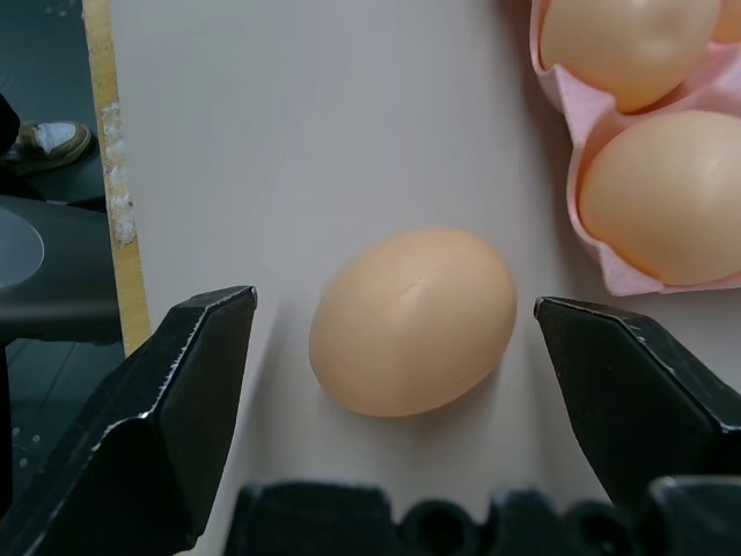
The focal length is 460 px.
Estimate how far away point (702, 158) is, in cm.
9.3
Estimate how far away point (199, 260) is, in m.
0.134
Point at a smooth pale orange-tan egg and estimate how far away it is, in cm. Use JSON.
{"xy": [412, 324], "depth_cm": 9.2}
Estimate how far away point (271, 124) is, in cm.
14.9
